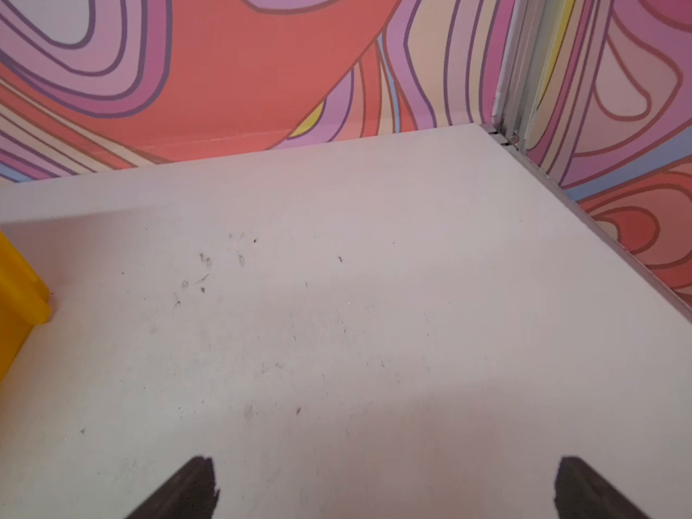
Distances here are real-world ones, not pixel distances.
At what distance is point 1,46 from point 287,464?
0.419 meters

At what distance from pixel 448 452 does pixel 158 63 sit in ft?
1.331

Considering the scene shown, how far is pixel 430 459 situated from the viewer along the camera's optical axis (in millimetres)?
171

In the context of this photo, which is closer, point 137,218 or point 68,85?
point 137,218

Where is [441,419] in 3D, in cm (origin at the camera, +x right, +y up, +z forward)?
(5.0, -7.8, 18.4)

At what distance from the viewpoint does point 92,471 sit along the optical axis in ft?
0.597

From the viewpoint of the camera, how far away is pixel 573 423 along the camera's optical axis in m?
0.176

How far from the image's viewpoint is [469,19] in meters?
0.395

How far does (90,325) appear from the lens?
0.247 meters

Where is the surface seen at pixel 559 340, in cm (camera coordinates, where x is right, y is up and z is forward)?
(13.1, -4.6, 21.2)

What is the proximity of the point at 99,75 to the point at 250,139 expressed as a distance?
142mm

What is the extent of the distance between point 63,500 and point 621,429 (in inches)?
10.49

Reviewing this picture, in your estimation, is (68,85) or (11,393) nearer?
(11,393)

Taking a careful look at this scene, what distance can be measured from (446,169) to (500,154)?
0.067 metres

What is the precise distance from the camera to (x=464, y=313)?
0.232 meters

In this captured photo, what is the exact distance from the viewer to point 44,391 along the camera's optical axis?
8.49 inches

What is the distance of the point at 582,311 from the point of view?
22.6cm

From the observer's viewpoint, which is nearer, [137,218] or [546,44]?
[137,218]

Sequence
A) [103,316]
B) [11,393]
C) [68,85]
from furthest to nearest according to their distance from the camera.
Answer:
[68,85] → [103,316] → [11,393]

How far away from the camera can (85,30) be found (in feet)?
1.165

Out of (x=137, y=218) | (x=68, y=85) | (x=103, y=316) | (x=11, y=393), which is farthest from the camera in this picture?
(x=68, y=85)

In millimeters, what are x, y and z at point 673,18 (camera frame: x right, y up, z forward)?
(249, 171, 259)

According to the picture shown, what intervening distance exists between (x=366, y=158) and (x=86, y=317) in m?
0.264
